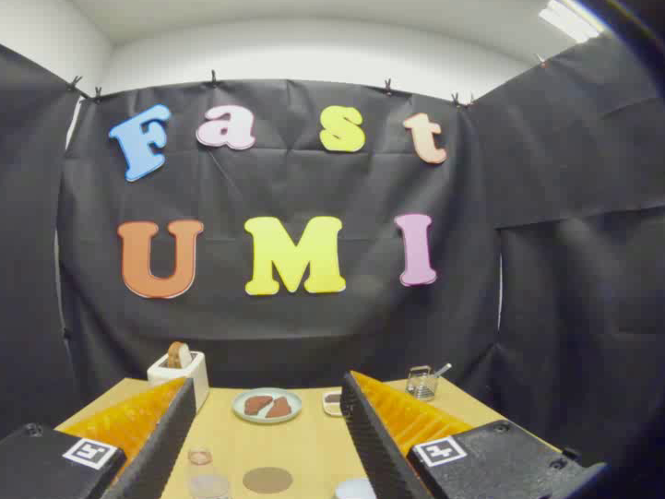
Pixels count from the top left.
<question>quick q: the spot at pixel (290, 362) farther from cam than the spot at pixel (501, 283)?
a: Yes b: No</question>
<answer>b: No</answer>
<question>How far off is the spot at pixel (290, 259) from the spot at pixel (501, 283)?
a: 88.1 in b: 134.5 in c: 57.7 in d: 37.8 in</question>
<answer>d: 37.8 in</answer>
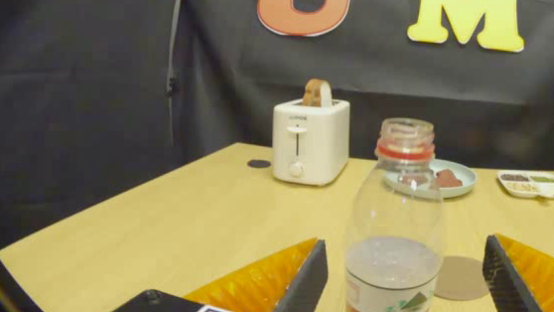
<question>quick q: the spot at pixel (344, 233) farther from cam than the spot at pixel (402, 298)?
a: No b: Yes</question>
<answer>b: Yes</answer>
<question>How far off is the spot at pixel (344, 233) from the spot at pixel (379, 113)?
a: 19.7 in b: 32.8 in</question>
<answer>a: 19.7 in</answer>
